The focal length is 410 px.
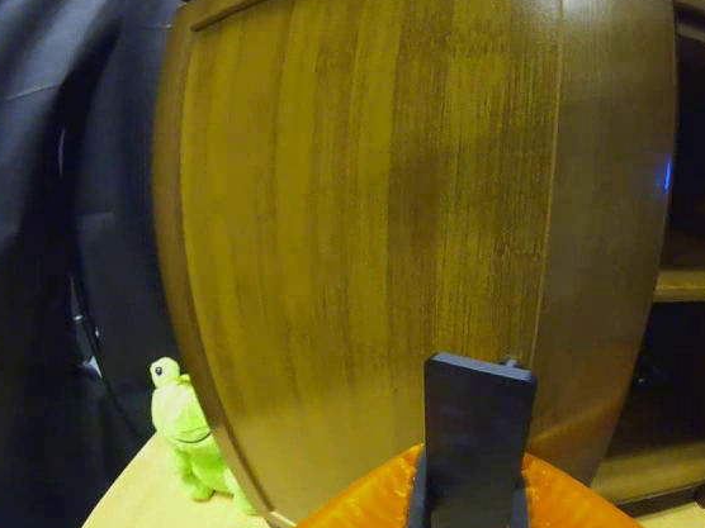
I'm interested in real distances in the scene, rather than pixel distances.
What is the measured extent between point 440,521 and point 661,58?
0.176 meters

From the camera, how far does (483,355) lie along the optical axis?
0.118 meters

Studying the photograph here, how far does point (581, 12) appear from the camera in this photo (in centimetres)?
7.5

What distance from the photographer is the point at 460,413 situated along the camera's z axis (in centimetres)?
10.0

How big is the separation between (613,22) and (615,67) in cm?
1.6

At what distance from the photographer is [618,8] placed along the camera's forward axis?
7.0cm

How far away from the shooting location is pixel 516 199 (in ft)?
0.330

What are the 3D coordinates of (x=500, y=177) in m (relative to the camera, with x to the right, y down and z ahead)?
(0.038, -0.027, 0.101)

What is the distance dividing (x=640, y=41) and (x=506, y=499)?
153 mm

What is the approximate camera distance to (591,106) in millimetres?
84

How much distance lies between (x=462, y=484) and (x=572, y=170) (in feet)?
0.358

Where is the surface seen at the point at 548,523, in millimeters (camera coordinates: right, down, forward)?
(43, 74, 73)

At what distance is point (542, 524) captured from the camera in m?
0.073

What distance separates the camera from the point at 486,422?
0.315 ft

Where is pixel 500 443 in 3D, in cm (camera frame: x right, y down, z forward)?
(3.7, 5.6, 9.5)

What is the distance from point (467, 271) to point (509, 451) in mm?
60

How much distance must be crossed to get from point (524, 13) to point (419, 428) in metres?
0.158

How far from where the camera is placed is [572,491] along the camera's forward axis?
84 mm
